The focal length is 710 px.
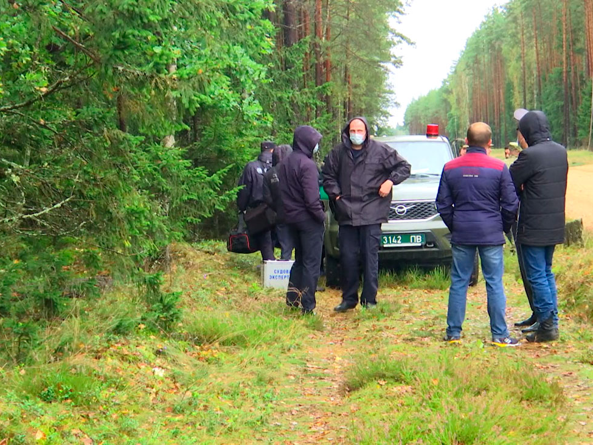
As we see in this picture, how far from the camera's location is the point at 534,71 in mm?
77458

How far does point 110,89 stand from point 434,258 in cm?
527

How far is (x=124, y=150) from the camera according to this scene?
603 cm

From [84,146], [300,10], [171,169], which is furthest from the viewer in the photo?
[300,10]

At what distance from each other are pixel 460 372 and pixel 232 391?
174 cm

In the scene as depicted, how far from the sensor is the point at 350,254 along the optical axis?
8664 millimetres

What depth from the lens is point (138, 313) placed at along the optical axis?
6.73 m

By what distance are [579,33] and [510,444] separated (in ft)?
211

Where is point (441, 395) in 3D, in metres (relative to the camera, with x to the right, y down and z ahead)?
(0.97, 1.16, 4.70)

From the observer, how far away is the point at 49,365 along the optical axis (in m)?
5.22

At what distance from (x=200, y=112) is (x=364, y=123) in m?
4.33

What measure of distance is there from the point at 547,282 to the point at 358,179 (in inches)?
104

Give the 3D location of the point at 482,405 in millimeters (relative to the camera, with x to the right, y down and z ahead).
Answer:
(1163, 1144, 4380)

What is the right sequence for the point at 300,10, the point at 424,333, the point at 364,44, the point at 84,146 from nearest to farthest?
1. the point at 84,146
2. the point at 424,333
3. the point at 300,10
4. the point at 364,44

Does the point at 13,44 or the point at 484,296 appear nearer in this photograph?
the point at 13,44

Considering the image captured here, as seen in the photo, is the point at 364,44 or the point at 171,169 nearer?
the point at 171,169

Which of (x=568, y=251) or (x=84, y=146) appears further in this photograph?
(x=568, y=251)

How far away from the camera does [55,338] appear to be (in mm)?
5732

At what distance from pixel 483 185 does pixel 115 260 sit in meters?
3.43

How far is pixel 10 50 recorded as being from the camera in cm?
669

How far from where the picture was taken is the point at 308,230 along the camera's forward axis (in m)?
8.29

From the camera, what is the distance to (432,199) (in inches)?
381

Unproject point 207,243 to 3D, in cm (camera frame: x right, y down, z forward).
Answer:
(-176, 42, 1421)
